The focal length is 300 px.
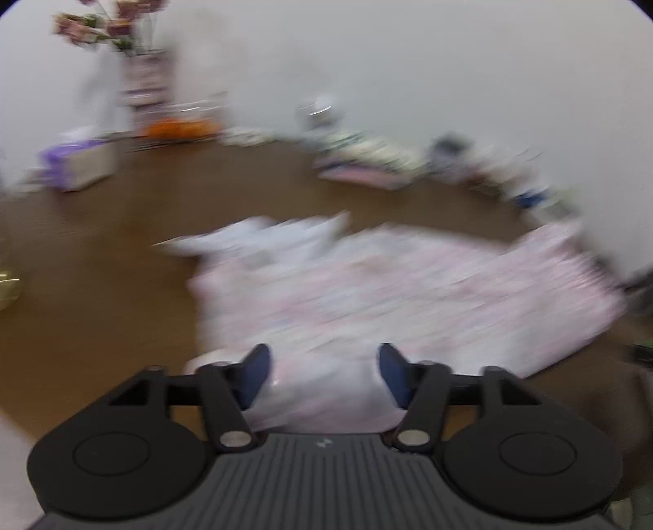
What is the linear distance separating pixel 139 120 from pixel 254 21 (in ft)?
1.13

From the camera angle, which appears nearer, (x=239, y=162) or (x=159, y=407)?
(x=159, y=407)

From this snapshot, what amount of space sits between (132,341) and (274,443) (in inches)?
7.11

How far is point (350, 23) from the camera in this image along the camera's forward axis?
1.629 ft

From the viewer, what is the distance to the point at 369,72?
22.42 inches

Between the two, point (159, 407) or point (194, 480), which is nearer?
point (194, 480)

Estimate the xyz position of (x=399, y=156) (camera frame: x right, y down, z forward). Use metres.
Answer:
(0.125, -0.211, 0.485)

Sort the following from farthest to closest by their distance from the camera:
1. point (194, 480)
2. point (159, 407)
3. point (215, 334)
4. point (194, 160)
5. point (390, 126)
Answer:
point (390, 126) → point (194, 160) → point (215, 334) → point (159, 407) → point (194, 480)

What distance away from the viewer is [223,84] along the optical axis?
588 millimetres

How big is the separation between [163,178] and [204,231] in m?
0.19

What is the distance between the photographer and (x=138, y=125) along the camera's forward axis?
0.53 meters

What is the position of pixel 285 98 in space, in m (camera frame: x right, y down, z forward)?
(-0.093, -0.417, 0.613)

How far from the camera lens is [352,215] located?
0.40 meters

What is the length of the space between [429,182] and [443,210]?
139 mm

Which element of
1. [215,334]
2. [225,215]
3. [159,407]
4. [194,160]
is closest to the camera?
[159,407]

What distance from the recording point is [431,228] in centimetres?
41.2

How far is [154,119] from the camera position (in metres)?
0.54

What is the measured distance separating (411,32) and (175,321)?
714 millimetres

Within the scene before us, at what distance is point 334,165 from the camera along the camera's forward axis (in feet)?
1.65

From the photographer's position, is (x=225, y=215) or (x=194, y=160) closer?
(x=225, y=215)

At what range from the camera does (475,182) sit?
61.9 centimetres

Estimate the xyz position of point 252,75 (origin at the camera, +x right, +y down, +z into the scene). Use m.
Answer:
(-0.169, -0.469, 0.578)

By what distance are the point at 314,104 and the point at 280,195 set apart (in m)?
0.27
